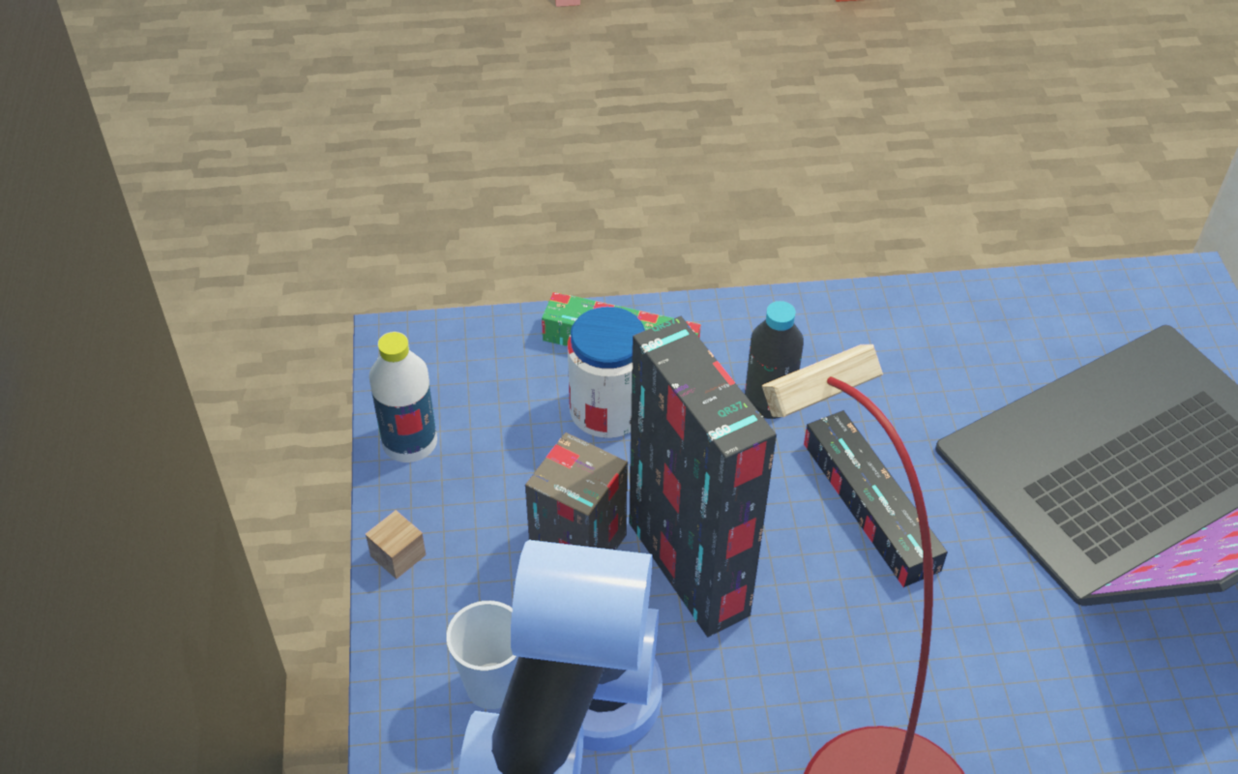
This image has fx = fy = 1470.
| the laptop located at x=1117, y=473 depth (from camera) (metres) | 1.6 |
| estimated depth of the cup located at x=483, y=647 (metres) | 1.4 |
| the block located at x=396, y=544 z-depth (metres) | 1.5 |
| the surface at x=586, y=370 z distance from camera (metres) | 1.5 |
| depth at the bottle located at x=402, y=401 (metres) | 1.5 |
